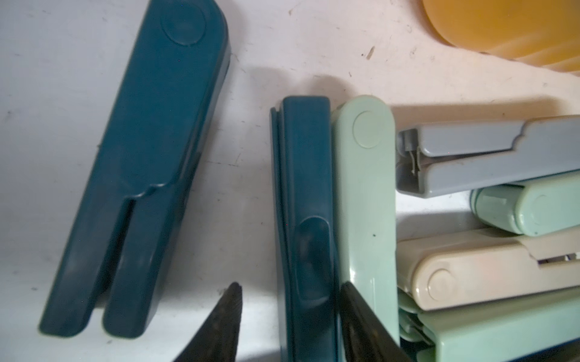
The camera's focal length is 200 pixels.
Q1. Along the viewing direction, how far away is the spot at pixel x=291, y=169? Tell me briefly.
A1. Its depth is about 83 millimeters.

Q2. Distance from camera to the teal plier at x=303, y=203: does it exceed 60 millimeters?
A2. yep

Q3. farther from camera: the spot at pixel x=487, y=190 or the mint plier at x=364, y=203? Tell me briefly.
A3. It would be the spot at pixel x=487, y=190.

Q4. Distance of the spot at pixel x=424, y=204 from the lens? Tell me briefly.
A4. Its depth is about 134 millimeters.

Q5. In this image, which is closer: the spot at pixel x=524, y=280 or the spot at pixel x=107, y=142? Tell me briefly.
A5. The nearer one is the spot at pixel x=107, y=142.

